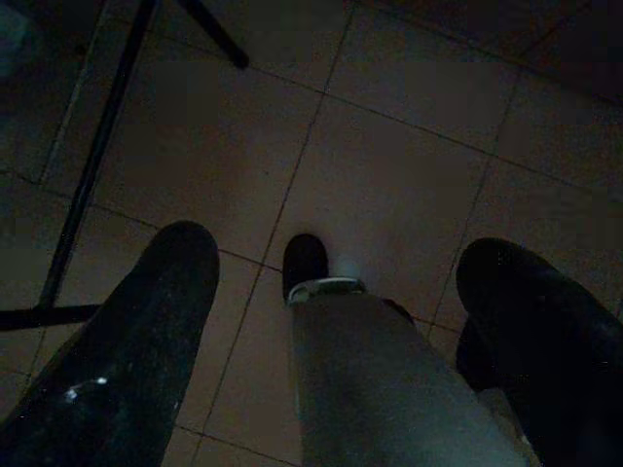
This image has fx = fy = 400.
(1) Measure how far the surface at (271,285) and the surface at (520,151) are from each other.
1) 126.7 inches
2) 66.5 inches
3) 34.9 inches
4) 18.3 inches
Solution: 4
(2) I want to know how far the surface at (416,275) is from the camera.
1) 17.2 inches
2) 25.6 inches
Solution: 2
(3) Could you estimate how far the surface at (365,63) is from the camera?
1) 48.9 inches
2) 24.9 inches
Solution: 2
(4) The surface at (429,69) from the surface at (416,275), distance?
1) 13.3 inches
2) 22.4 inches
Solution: 1
